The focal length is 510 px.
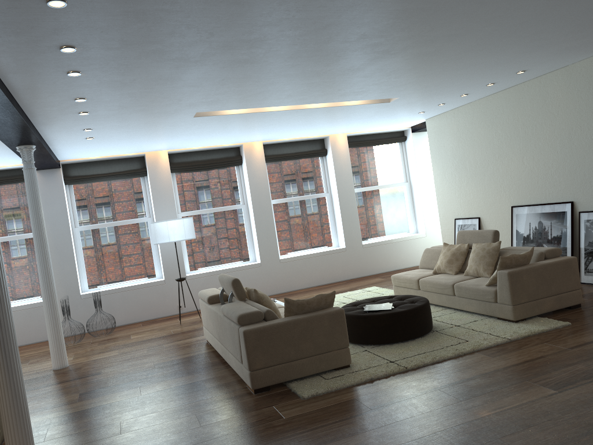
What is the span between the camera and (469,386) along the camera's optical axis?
13.3 feet

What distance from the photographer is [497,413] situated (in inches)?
138

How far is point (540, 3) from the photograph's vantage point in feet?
14.2

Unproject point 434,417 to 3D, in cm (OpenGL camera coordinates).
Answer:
(96, -136, -359)

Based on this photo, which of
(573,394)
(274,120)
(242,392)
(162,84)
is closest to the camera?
(573,394)

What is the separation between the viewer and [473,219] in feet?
30.4

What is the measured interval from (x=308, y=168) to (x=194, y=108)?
188 inches

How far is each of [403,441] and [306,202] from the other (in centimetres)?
766

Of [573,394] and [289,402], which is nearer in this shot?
[573,394]

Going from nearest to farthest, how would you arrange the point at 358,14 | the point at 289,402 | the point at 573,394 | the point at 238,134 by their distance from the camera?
the point at 573,394, the point at 358,14, the point at 289,402, the point at 238,134

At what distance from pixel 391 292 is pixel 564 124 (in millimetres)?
3562

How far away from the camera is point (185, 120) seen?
6.92 m

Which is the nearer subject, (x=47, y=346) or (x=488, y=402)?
(x=488, y=402)

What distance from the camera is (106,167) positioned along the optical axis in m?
9.38

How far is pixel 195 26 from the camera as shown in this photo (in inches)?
147

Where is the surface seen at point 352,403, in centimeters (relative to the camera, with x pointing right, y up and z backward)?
(45, -143, -405)

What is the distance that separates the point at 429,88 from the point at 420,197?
4381mm

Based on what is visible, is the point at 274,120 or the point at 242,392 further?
the point at 274,120

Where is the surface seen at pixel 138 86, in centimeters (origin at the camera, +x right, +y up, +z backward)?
(-155, 133, -503)

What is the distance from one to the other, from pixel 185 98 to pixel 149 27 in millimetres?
2138

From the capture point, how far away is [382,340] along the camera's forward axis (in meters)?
5.45

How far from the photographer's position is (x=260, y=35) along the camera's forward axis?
411cm

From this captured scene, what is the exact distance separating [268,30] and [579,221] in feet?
17.8
